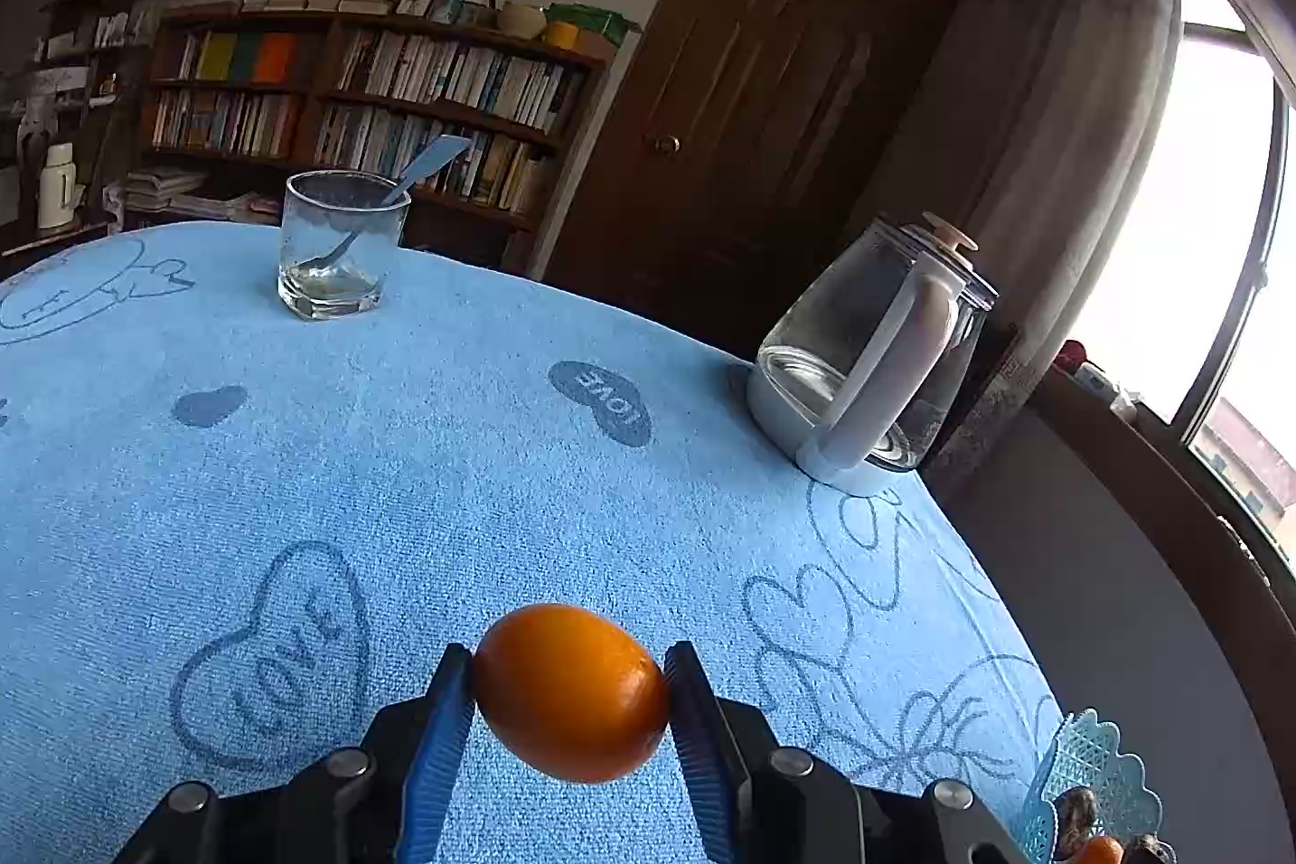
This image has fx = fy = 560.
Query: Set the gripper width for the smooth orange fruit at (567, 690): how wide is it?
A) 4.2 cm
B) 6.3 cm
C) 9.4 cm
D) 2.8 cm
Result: A
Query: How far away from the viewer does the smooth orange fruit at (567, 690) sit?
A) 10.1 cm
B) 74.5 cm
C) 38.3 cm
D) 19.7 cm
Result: A
